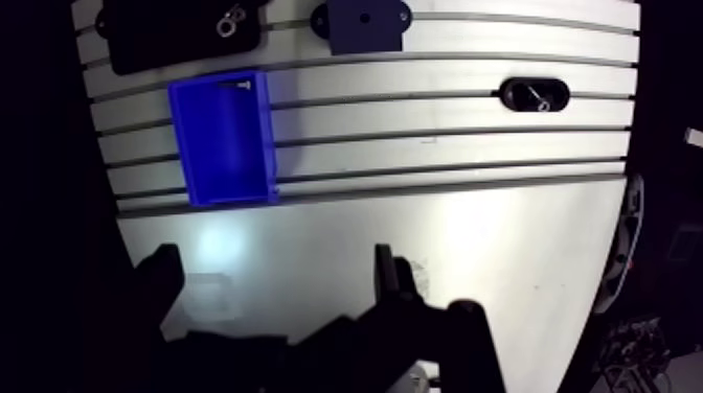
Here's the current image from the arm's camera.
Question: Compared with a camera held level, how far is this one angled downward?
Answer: 67°.

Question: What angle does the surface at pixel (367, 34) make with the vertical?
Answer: 88°.

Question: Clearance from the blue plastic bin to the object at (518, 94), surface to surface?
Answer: 28.3 cm.

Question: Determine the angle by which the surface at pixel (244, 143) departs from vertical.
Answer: 86°.

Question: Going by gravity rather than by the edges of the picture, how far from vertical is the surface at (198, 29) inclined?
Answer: 88°.

